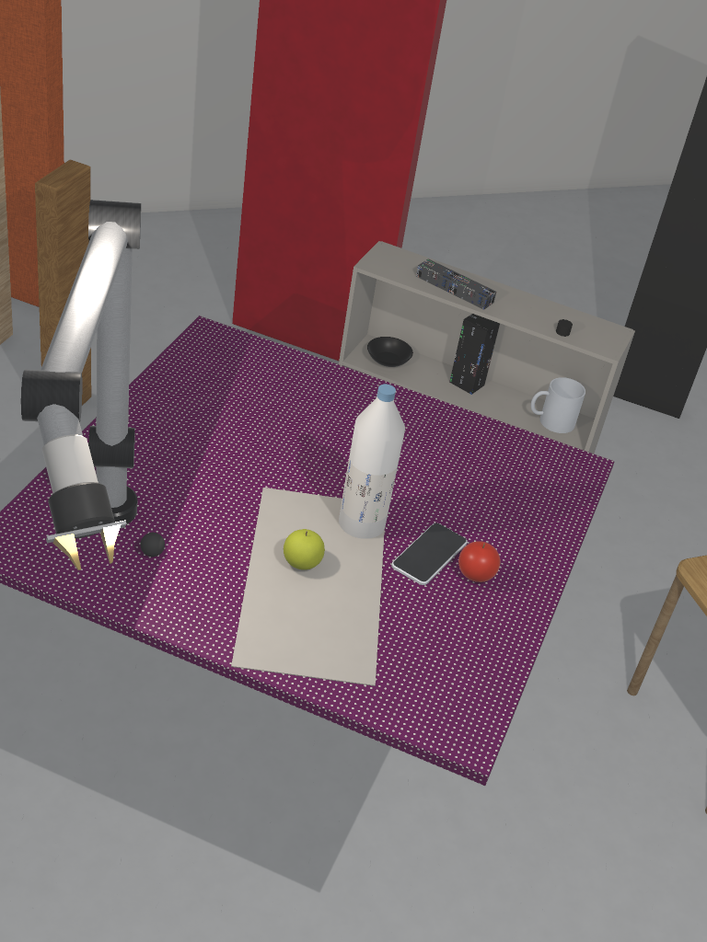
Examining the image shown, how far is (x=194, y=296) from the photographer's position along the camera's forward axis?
4.380 m

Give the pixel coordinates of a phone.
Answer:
(429, 554)

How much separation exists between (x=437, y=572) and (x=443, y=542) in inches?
3.10

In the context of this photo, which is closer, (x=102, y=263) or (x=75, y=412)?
(x=75, y=412)

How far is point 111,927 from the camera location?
2.537m

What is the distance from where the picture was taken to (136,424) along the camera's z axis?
8.004ft

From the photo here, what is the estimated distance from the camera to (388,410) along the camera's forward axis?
2.114m

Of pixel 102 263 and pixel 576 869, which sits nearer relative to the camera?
pixel 102 263

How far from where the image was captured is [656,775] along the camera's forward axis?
3027 millimetres

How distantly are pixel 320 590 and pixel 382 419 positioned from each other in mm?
318

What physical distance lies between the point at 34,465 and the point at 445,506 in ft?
5.387

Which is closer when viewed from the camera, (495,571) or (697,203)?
(495,571)

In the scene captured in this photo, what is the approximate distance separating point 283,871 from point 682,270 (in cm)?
226.8

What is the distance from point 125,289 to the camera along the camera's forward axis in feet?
6.385

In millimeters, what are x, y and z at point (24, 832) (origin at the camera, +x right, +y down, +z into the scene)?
(-715, 785, 2677)

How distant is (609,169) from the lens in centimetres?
544.3

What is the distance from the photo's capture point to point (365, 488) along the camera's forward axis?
2.196 metres

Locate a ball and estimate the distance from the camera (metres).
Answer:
(152,544), 2.138 metres

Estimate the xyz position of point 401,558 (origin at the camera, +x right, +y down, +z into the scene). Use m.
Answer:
(0.088, 0.159, 2.236)
